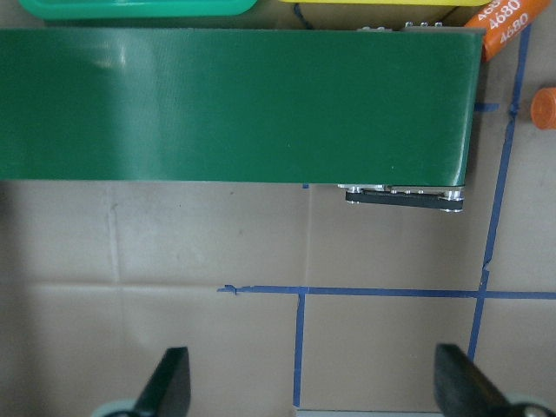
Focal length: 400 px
The along-axis distance from the fingertips to the orange cylinder at [505, 17] works out to 10.3 inches.
Relative to where the gripper currently aims, the orange cylinder at [505, 17] lies 8.4 inches right and 9.0 inches up.
